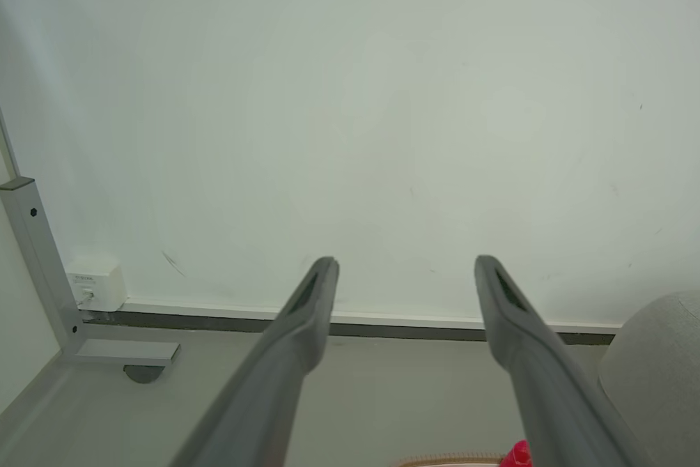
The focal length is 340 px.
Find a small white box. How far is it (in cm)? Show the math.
Pixel: (92, 272)
Opposite edges: (89, 257), (105, 311)
Apparent size = √((105 − 89)² + (311 − 257)²) = 56 px
Physical size ≈ 11.1 cm
Distance = focal length × physical size / apparent size = 340 × 11.1 / 56 = 67.4 cm
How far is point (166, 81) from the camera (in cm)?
52.8
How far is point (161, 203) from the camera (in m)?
0.617
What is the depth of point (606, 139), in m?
0.645
